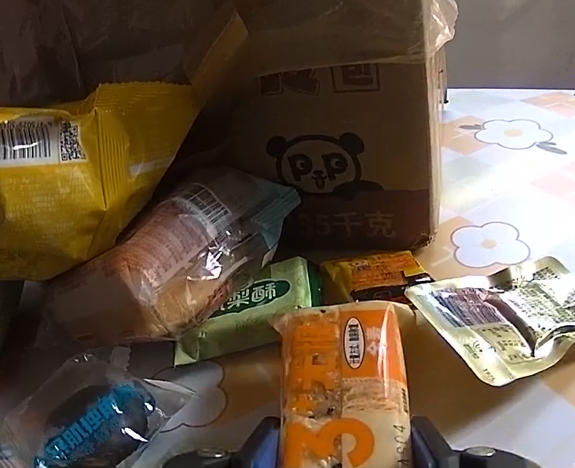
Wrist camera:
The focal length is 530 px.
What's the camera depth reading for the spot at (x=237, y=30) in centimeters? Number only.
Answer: 19.2
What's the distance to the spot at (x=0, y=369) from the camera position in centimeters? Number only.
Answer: 25.0
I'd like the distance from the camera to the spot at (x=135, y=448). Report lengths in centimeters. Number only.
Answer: 17.6
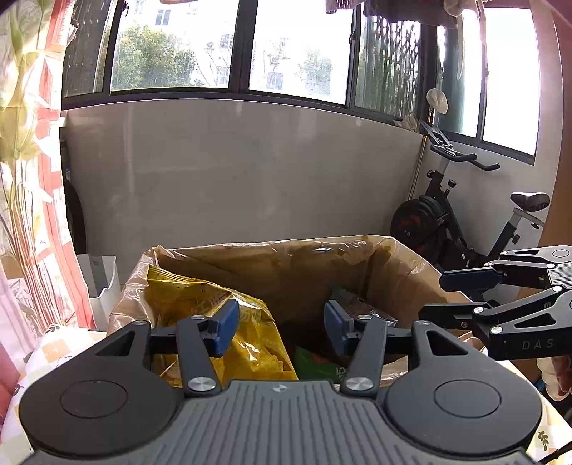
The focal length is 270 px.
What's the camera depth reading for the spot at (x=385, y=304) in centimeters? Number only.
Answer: 31.2
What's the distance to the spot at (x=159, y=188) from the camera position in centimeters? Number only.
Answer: 121.0
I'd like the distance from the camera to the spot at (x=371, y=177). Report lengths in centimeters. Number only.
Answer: 166.7
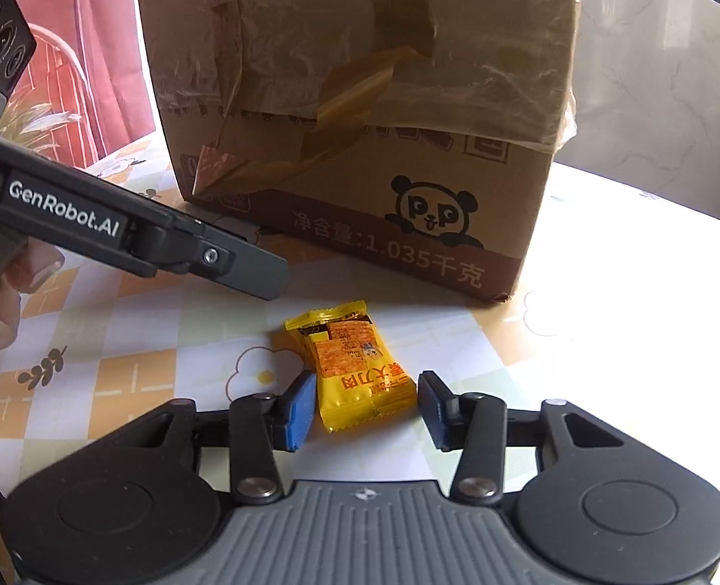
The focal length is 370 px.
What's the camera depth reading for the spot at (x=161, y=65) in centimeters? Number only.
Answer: 21.4
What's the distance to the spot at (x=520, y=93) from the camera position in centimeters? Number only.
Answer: 12.6
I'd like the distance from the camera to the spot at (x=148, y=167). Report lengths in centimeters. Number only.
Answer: 39.3
